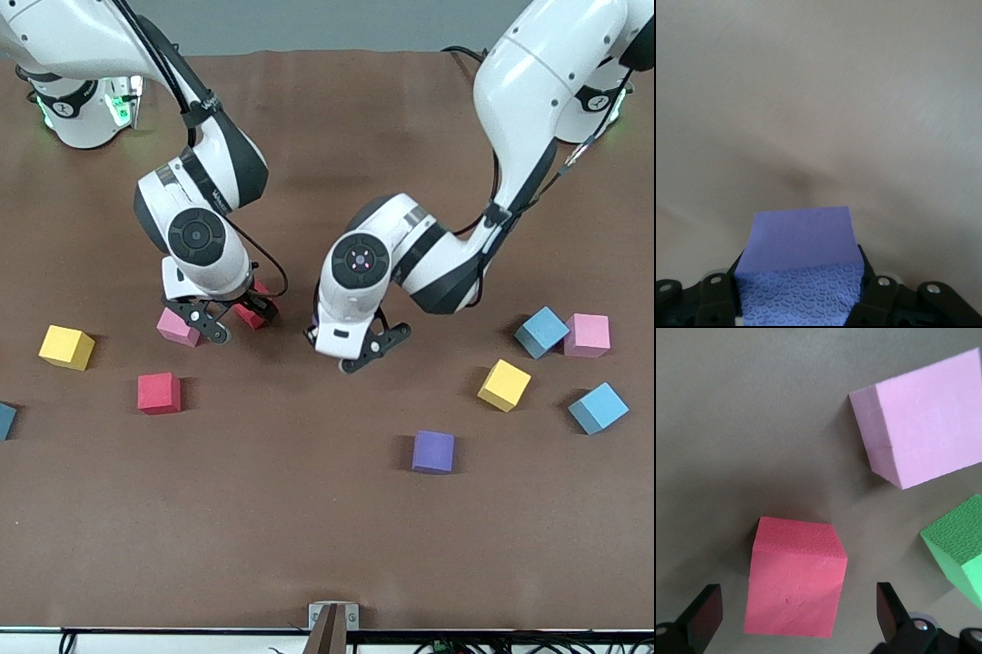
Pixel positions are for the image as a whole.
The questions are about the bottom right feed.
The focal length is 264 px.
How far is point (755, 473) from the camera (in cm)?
20.3
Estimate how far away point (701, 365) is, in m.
0.180
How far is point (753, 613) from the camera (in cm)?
16.2
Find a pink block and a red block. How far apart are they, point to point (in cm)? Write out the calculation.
Pink block: pixel (923, 416), depth ≈ 14.7 cm
Red block: pixel (794, 576), depth ≈ 16.0 cm
Offset across the image ≈ 11.9 cm
Depth offset = 16.0 − 14.7 = 1.3 cm
Total distance = √(offset across the image² + depth offset²) = √(11.9² + 1.3²) = 12.0 cm
